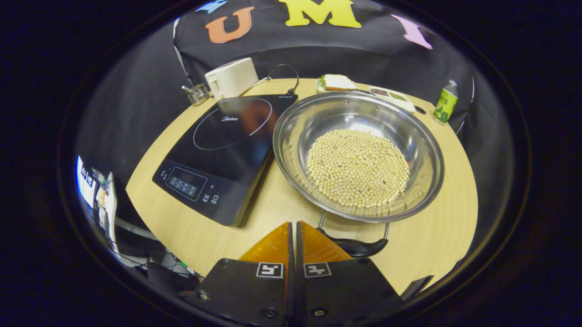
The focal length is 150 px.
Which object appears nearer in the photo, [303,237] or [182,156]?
[303,237]

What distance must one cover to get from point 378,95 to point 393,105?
0.675 feet

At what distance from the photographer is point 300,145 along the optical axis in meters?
0.263

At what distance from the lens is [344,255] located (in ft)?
0.263

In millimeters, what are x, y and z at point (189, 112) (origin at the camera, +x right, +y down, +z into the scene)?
(-463, -279, 495)

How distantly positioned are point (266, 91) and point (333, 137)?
0.405 meters

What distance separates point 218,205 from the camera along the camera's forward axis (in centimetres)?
17.9

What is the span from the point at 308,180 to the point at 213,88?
52.4 cm

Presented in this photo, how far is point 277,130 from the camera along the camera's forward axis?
0.747 ft

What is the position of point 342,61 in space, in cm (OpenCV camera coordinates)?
(23.9, -57.5, 49.6)

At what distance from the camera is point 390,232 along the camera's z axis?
170 millimetres

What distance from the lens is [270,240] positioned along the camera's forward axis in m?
0.106

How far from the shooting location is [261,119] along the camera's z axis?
0.949 feet

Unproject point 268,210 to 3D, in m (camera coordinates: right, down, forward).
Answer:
(-0.038, 0.081, 0.225)

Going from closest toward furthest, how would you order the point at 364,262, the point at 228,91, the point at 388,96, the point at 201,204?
the point at 364,262, the point at 201,204, the point at 388,96, the point at 228,91

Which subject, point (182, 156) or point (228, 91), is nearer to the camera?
point (182, 156)

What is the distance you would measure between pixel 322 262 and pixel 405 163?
261 millimetres

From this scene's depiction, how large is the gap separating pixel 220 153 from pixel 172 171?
123mm

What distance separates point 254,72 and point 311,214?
0.700 meters

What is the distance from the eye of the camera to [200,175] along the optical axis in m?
0.211

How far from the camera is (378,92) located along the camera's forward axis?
401 mm

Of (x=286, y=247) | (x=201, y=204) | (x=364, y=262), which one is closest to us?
(x=364, y=262)
